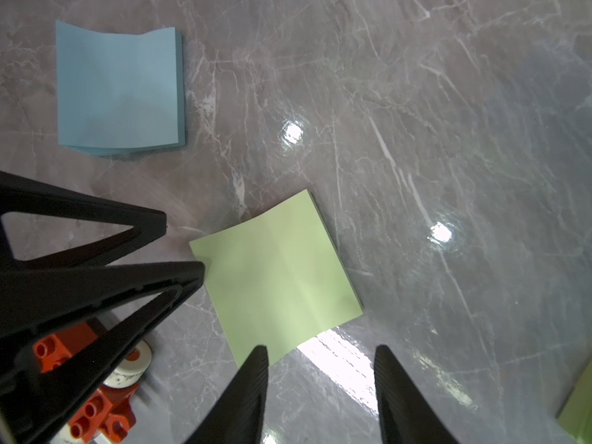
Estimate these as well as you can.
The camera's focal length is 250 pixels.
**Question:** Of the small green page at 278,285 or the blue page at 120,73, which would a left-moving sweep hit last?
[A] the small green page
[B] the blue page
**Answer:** B

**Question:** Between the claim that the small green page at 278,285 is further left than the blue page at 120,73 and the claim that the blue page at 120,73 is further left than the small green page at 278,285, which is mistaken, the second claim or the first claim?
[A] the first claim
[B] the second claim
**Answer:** A

